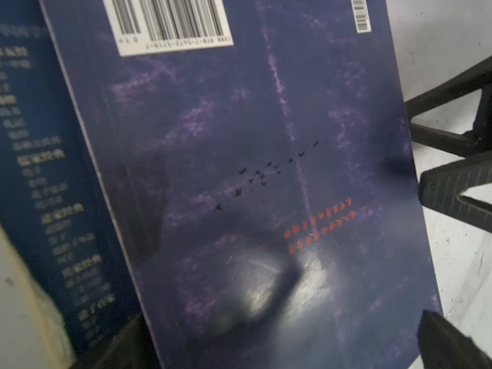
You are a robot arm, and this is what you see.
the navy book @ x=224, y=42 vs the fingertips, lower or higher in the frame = higher
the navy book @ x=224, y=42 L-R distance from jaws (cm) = 1.9 left
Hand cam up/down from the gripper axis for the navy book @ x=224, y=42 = up
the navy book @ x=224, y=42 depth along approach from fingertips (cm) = 4.4
